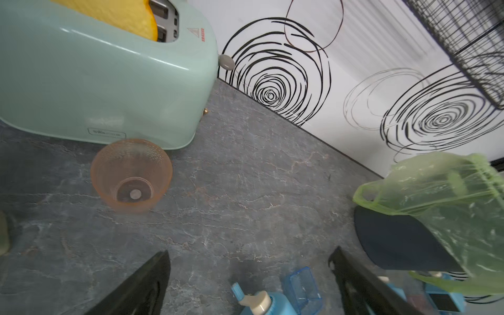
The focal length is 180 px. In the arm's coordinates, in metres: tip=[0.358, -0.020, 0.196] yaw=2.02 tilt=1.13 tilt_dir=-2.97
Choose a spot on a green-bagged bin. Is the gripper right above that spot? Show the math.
Green-bagged bin: pixel (445, 188)
Spot straight below the gripper: (179, 273)
Gap right in the image ≈ 0.395 m
Gap up in the image ≈ 0.122 m
Image right, in the arm's axes = (cos(yaw), sin(yaw)) = (cos(2.02), sin(2.02)) = (-0.434, 0.901)
Image up, in the arm's axes = (-sin(yaw), cos(yaw)) = (-0.901, -0.434)
Move = gap right × image right + gap up × image up = 0.395 × (-0.434, 0.901) + 0.122 × (-0.901, -0.434) = (-0.281, 0.303) m
New position = tip + move = (0.358, -0.020) + (-0.281, 0.303) = (0.077, 0.283) m
Distance to move = √((-0.281)² + 0.303²) = 0.413 m
Lined up (within 0.02 m)? 0.413 ≥ 0.02, so no
